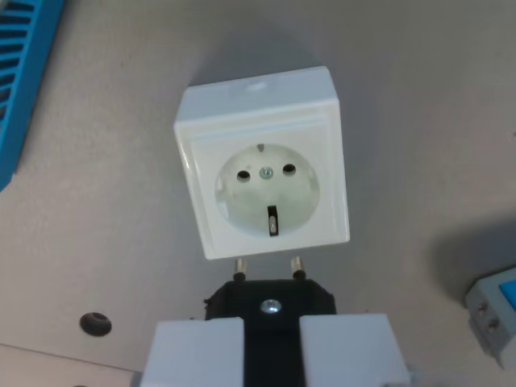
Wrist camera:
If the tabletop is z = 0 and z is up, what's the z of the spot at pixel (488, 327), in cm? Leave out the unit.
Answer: 2.8
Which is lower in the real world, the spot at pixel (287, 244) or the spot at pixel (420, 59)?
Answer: spot at pixel (420, 59)
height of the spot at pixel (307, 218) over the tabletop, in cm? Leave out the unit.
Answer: 5.2
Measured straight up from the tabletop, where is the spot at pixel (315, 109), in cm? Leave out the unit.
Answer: 4.9
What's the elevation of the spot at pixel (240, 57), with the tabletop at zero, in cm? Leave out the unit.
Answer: 0.0
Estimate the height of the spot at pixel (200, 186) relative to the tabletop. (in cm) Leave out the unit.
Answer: 5.2
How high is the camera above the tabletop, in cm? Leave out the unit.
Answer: 21.9
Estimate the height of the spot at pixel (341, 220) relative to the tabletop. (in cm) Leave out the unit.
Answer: 5.1
